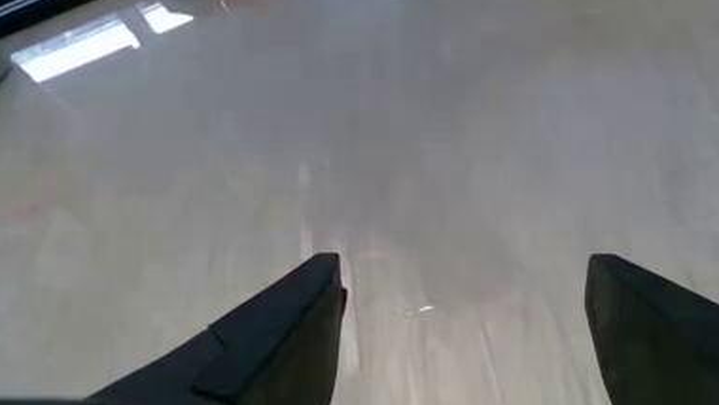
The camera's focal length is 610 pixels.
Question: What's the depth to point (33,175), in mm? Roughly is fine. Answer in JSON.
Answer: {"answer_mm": 361}

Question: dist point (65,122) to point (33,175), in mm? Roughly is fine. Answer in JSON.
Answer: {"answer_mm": 43}

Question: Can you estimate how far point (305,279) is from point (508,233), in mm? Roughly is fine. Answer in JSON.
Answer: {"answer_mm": 129}

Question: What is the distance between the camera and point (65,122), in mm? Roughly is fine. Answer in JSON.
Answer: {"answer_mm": 388}

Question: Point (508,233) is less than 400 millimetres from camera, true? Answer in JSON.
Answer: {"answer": true}

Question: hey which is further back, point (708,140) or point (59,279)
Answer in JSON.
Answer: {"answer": "point (59,279)"}

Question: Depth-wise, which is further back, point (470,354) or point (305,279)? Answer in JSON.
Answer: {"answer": "point (470,354)"}

